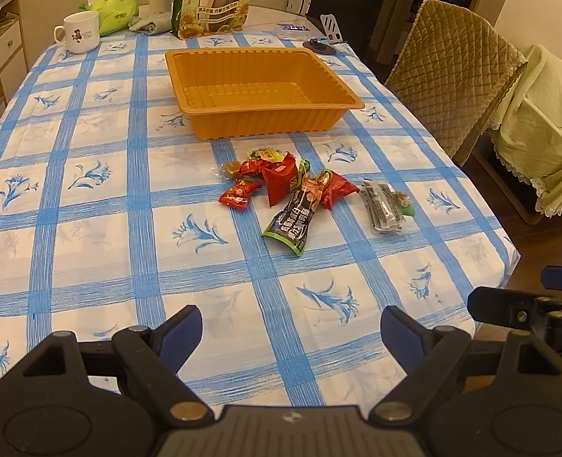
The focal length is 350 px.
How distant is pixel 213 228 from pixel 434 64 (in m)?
1.000

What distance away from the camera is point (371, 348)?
323 millimetres

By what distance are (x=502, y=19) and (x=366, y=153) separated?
6.403 feet

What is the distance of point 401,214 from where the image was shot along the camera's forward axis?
43.1cm

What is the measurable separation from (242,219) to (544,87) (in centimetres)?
227.8

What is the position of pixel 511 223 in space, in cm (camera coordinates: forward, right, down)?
(172.4, 134.8, -2.5)

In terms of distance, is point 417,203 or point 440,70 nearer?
point 417,203

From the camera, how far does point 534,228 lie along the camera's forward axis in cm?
174.9

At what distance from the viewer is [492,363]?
8.0 centimetres

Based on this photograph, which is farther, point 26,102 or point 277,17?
point 277,17

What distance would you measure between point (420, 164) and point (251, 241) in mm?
334

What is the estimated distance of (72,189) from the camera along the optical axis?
381mm

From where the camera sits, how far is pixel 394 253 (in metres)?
0.407

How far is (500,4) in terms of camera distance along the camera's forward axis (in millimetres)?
1484

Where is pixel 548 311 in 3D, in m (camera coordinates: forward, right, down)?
(0.119, 0.119, 0.037)

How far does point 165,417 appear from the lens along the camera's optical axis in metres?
0.057

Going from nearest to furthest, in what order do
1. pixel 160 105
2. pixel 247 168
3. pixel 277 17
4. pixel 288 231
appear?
pixel 288 231, pixel 247 168, pixel 160 105, pixel 277 17

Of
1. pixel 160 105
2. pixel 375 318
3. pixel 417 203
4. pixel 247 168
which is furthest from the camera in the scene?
pixel 160 105

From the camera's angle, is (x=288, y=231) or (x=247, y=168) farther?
(x=247, y=168)

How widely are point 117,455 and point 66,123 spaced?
0.560 m

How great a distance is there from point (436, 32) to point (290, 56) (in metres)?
0.691

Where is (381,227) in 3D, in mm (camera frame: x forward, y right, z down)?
(411, 122, -1)

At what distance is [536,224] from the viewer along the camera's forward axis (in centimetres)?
177.4
